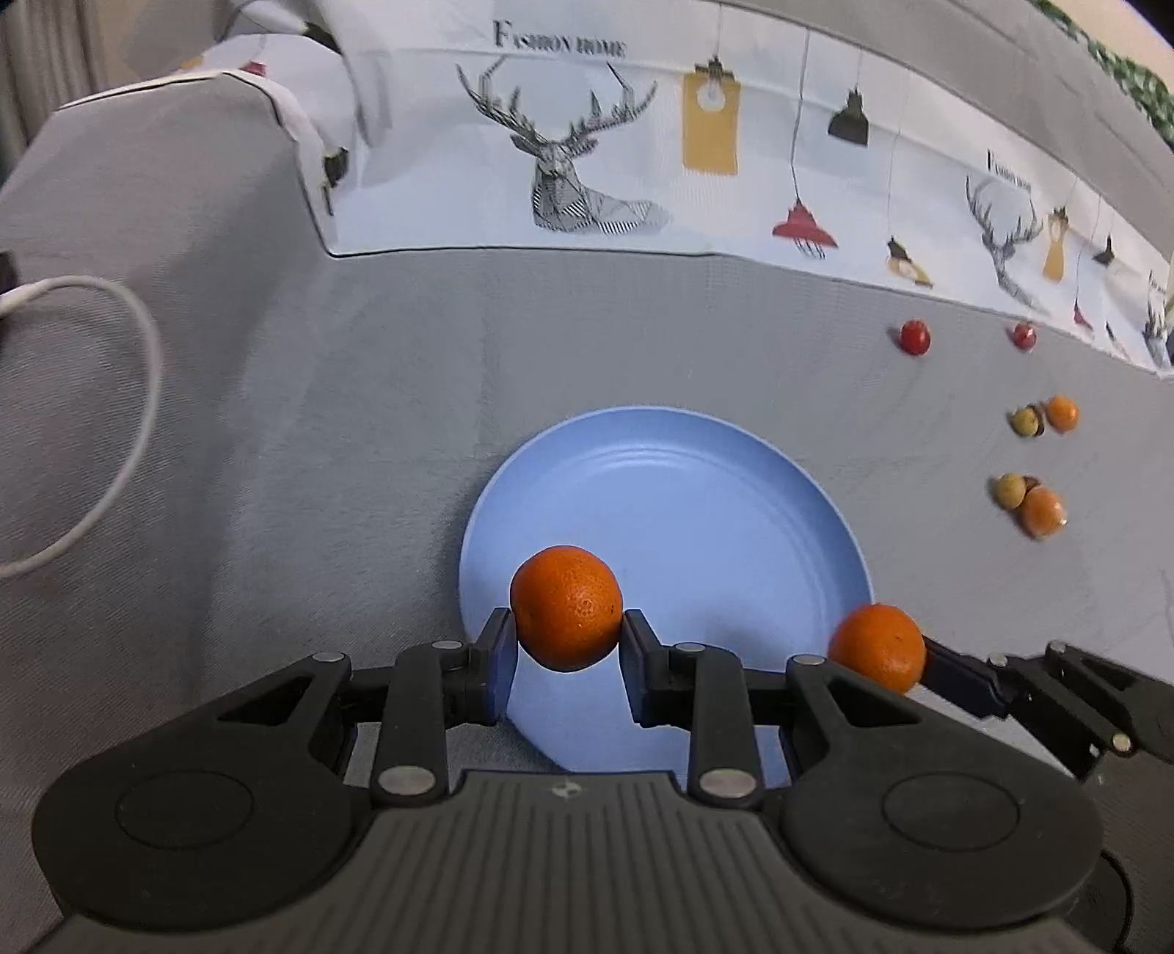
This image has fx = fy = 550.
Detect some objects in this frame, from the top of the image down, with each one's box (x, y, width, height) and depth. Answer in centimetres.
1. small red fruit: [899, 319, 31, 37]; 38.6 cm
2. small red fruit: [1012, 322, 25, 30]; 44.0 cm
3. small green-brown fruit: [1010, 406, 33, 31]; 36.6 cm
4. blue plate: [459, 407, 414, 373]; 26.6 cm
5. small green-brown fruit: [993, 473, 34, 38]; 31.1 cm

